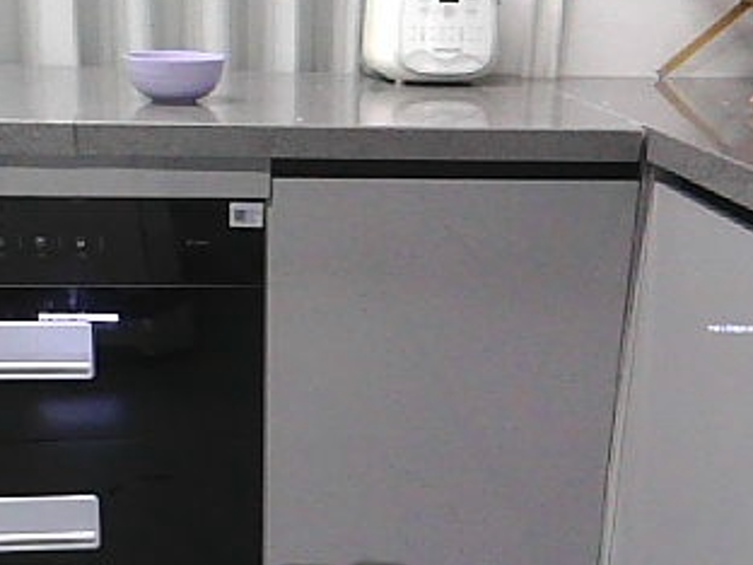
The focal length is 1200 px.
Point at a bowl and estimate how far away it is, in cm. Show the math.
Location: (167, 76)
Opposite edges: (129, 76), (220, 76)
Span in the image = 220 - 129 = 91 px
True span ≈ 11.7 cm
Depth = focal length * true span / span in the image = 1200 * 11.7 / 91 = 154.3 cm
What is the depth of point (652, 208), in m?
1.471
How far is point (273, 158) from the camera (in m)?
1.434
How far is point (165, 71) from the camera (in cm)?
152.3
